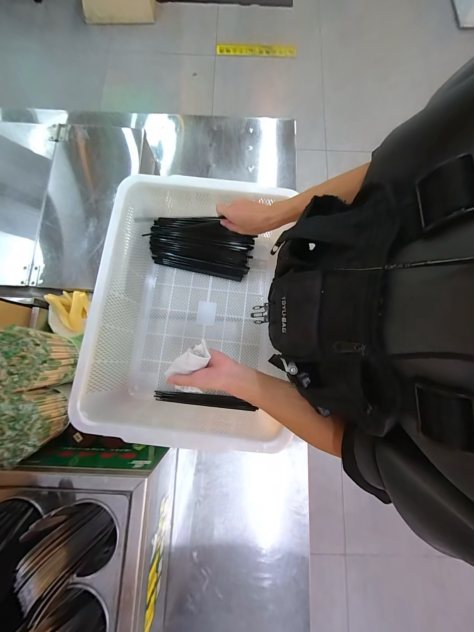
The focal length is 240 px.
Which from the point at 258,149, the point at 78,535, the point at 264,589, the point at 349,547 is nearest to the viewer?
the point at 78,535

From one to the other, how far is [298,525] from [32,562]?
0.494m

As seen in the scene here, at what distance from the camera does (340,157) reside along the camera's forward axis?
62.03 inches

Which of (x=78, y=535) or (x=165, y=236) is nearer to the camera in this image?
(x=78, y=535)

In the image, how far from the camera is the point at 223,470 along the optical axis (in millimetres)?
577

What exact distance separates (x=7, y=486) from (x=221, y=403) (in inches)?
15.32

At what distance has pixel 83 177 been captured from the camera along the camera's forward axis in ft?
1.944

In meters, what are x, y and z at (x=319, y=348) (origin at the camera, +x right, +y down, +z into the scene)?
(0.092, 0.036, 0.270)

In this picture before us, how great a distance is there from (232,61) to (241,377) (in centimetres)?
233.0

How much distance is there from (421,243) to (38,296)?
2.711 ft

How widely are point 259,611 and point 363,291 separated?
74.1 centimetres

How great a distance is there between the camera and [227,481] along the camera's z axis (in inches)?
22.63

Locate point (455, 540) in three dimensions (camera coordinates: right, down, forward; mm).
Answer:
(195, 201, 216)

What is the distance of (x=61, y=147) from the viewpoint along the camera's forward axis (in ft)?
1.952

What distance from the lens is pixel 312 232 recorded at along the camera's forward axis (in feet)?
0.905

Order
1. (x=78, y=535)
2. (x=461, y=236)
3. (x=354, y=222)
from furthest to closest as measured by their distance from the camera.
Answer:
(x=78, y=535) → (x=354, y=222) → (x=461, y=236)

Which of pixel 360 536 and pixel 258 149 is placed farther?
pixel 360 536

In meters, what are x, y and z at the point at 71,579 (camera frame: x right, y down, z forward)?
(-0.240, 0.381, 0.349)

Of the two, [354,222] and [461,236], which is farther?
[354,222]

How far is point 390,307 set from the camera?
21.3 centimetres

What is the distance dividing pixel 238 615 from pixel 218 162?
1.152 meters

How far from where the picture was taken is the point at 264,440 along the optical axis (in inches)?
17.31

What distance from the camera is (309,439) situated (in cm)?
39.3
